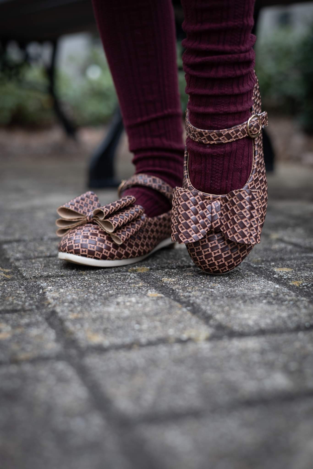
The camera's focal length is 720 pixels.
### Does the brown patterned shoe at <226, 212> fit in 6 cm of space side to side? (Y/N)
N

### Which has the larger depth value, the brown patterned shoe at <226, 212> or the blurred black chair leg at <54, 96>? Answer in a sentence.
Of the two, the brown patterned shoe at <226, 212> and the blurred black chair leg at <54, 96>, the farther is the blurred black chair leg.

